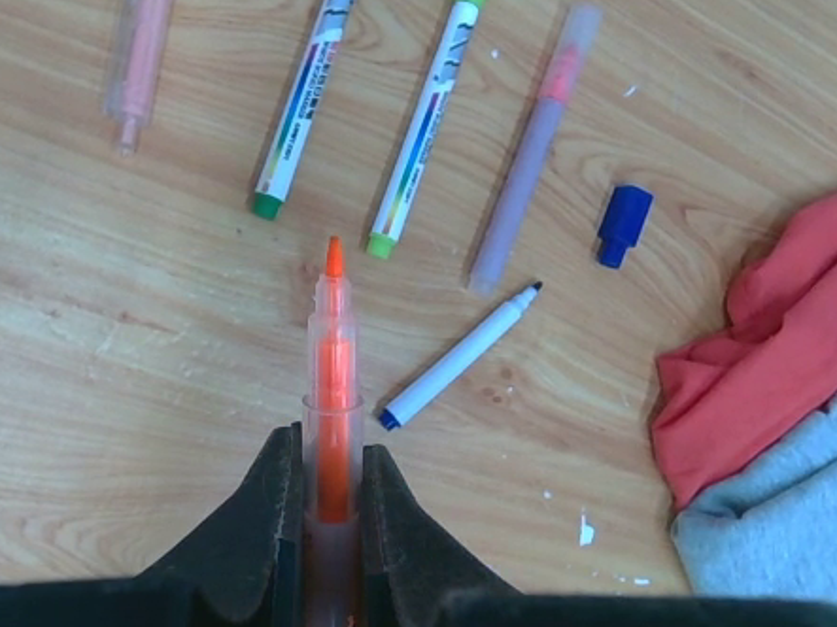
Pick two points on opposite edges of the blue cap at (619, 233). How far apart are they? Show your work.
Real span ≈ 3.3 cm
Endpoints: (608, 265), (635, 188)
Apparent span = √((635 − 608)² + (265 − 188)²) = 82 px
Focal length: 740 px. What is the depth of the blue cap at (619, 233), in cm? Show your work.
Distance = focal length × real span ÷ apparent span = 740 × 3.3 ÷ 82 = 29.8 cm
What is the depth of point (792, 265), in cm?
31.8
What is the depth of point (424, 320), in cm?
29.3
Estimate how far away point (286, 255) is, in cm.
27.4
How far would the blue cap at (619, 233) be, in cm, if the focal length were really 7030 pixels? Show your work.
Distance = focal length × real span ÷ apparent span = 7030 × 3.3 ÷ 82 = 282.9 cm
